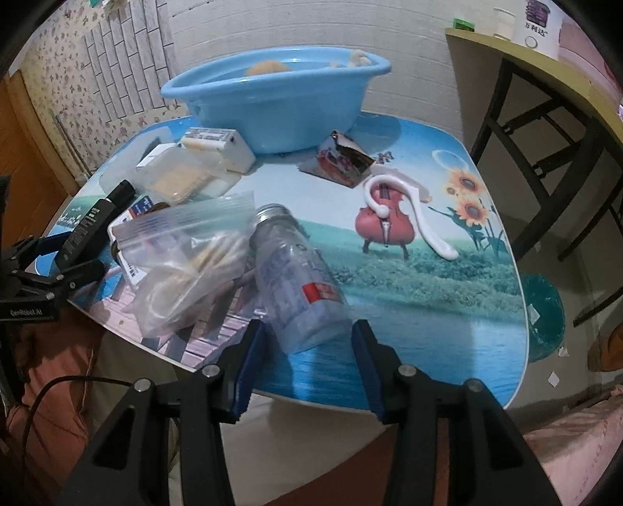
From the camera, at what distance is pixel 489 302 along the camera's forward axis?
5.20 inches

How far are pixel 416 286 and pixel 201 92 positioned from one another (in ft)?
0.668

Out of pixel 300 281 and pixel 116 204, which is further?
pixel 116 204

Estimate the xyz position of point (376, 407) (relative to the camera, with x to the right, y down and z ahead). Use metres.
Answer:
(0.023, 0.050, 0.069)

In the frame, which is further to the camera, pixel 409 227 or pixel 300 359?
pixel 409 227

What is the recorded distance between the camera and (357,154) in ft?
0.583

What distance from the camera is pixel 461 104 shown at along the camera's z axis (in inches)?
20.53

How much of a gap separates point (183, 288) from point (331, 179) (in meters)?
0.147

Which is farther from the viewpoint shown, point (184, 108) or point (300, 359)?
point (184, 108)

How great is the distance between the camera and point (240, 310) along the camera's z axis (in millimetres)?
137

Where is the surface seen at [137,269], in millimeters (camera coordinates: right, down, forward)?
(-108, 4, 123)

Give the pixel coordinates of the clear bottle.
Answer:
[300,280]

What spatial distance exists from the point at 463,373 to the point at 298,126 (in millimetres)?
226

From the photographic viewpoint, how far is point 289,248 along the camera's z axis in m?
0.124

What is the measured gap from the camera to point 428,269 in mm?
149

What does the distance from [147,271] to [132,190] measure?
0.503ft

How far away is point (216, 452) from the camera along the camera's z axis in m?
0.043

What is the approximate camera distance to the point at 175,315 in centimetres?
10.9
